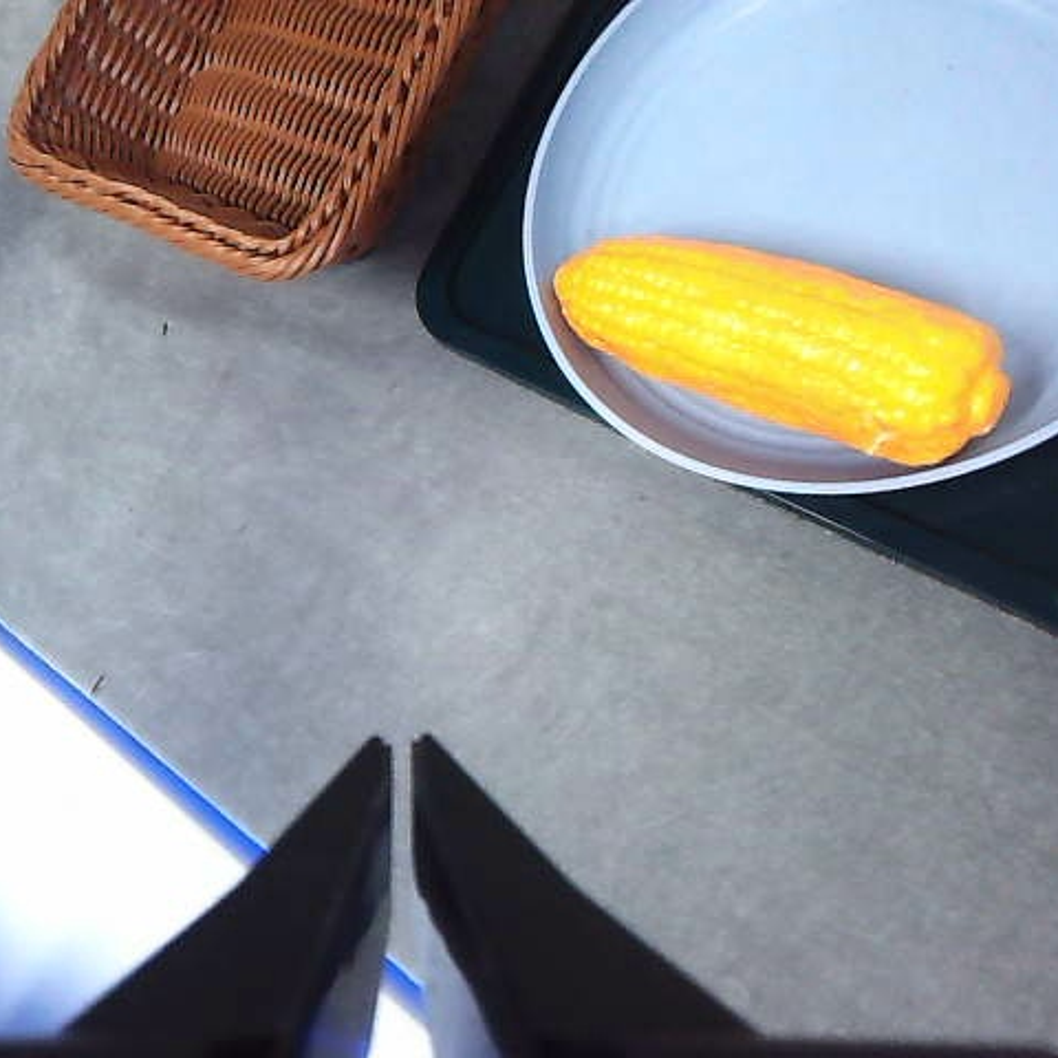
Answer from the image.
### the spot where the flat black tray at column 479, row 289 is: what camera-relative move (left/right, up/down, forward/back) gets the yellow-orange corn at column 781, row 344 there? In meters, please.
left by 0.076 m; up by 0.038 m; forward by 0.095 m

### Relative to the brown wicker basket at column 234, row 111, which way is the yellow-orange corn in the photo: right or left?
right

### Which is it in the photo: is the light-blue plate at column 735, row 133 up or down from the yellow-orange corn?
up

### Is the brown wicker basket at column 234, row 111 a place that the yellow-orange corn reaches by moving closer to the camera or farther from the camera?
farther

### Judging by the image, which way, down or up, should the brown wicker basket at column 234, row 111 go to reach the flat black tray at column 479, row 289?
down

